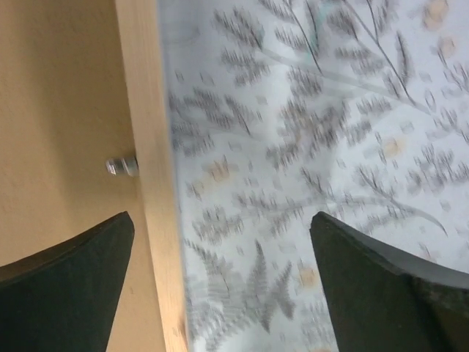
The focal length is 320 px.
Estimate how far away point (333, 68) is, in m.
0.15
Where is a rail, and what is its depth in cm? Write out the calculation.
Location: (146, 147)
Endpoints: (139, 177), (173, 173)
Size in pixels = sqrt((173 - 139)^2 + (177 - 173)^2) = 34 px
Real size ≈ 1.7 cm
Depth = focal length * real size / size in pixels = 320 * 1.7 / 34 = 16.0 cm
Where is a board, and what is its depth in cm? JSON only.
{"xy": [12, 110], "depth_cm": 15.0}
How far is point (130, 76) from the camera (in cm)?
14.2
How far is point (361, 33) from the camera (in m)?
0.15
